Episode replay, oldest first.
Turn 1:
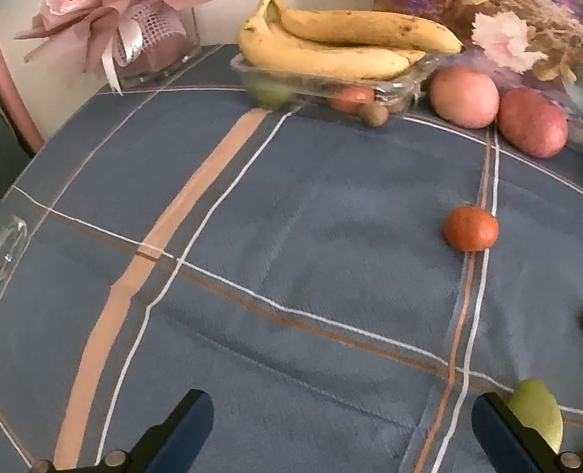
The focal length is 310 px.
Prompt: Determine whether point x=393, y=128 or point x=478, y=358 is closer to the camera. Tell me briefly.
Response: Closer: point x=478, y=358

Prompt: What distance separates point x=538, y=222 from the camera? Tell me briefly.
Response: Its depth is about 19.3 cm.

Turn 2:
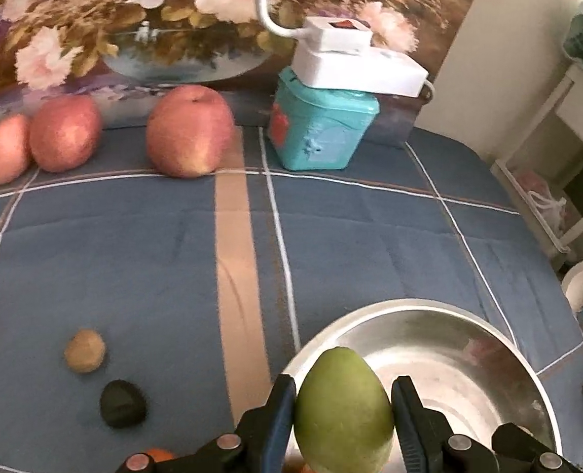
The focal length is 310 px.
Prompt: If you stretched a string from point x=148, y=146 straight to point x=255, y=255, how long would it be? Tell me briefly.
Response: About 12.9 cm apart.

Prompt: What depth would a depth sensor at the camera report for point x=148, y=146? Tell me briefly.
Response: Depth: 22.6 cm.

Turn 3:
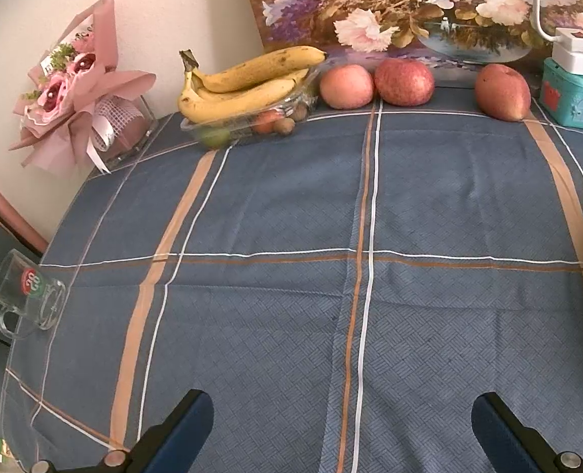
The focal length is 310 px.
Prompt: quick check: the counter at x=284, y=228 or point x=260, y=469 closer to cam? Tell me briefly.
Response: Point x=260, y=469 is closer.

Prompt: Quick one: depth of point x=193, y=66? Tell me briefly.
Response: The camera is 39.9 cm from point x=193, y=66.

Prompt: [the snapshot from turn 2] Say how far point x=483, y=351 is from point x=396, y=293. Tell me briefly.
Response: About 8.0 cm, straight-line.

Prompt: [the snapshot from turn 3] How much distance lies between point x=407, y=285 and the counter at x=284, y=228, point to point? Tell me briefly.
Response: ~12.6 cm

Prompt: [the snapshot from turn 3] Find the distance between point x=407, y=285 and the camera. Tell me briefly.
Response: Maybe 22.0 cm.

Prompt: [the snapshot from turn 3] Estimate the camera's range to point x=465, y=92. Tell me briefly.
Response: Somewhere near 36.6 cm.

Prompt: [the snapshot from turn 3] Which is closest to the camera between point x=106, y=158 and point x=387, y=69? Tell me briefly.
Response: Point x=387, y=69, by the look of it.

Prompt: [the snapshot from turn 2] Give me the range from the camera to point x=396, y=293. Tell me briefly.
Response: The depth is 21.6 cm.

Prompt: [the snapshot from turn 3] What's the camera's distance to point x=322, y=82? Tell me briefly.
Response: About 38.1 cm from the camera.

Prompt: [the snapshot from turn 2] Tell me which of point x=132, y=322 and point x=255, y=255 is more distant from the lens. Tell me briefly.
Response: Point x=255, y=255 is deeper.

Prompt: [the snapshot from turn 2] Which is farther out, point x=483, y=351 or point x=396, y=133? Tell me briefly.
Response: point x=396, y=133

